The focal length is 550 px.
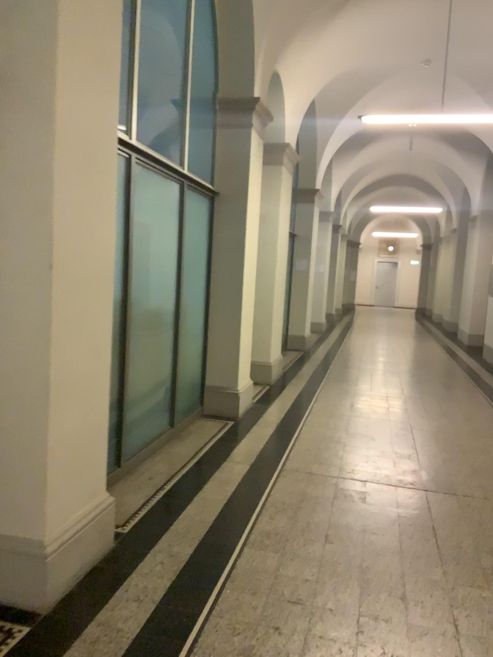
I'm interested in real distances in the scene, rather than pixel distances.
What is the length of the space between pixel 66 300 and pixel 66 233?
274 mm

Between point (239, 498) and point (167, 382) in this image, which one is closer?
point (239, 498)

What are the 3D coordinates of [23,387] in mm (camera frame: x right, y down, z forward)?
(-925, 276, 2289)

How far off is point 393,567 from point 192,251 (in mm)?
2899

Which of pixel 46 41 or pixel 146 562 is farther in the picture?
pixel 146 562

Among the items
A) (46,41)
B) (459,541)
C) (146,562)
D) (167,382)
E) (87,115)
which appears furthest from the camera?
(167,382)

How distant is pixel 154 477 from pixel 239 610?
1487 mm

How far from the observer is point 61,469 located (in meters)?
2.35

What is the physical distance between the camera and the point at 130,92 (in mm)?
3412

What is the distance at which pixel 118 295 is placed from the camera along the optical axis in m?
3.41

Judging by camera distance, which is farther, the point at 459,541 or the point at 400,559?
the point at 459,541

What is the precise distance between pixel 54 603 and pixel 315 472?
2116 millimetres

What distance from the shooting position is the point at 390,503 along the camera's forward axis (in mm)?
3520

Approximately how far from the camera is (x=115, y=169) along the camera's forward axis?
3260 millimetres

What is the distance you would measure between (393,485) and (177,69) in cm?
344

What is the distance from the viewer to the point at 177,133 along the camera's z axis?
4309 millimetres

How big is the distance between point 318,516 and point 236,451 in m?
1.18

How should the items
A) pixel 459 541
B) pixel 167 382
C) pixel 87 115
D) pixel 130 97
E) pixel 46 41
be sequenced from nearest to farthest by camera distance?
pixel 46 41
pixel 87 115
pixel 459 541
pixel 130 97
pixel 167 382

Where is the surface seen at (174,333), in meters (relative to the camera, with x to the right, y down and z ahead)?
(-0.59, 0.10, 4.57)

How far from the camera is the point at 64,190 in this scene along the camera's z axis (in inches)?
87.3

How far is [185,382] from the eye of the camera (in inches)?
194

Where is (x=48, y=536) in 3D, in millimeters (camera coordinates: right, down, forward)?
(-820, 897, 2295)

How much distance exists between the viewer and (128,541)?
2.86 metres
